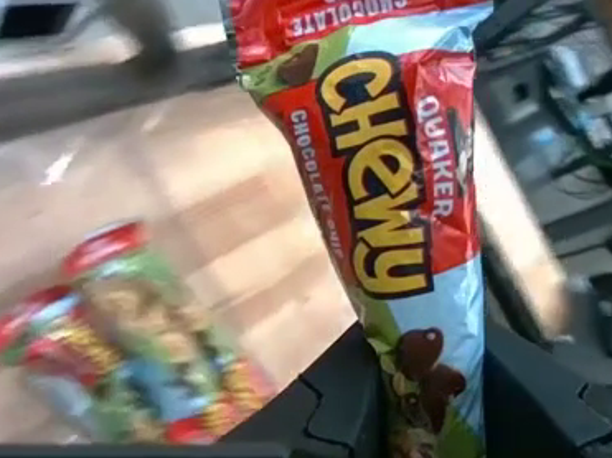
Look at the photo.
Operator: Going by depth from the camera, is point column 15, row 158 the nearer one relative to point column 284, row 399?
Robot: No
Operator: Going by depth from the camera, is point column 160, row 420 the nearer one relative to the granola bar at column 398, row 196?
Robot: No
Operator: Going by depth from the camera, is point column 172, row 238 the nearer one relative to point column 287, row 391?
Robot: No
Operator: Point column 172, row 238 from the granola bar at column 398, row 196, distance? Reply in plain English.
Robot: 25.6 cm or so.
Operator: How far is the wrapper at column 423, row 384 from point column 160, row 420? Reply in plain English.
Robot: 19.3 cm or so.
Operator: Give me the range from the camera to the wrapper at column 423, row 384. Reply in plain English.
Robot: Its depth is about 7.6 cm.
